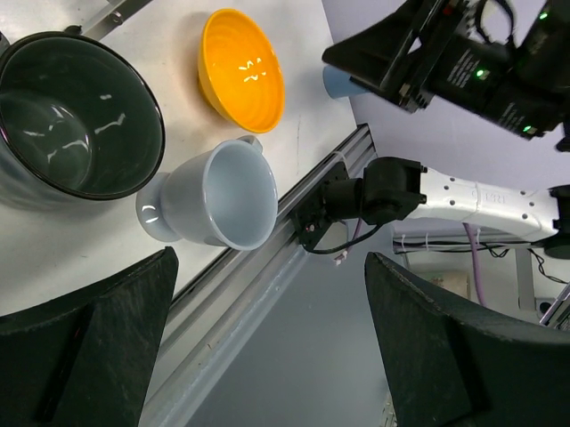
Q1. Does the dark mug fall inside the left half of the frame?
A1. Yes

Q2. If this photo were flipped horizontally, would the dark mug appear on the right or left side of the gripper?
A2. Right

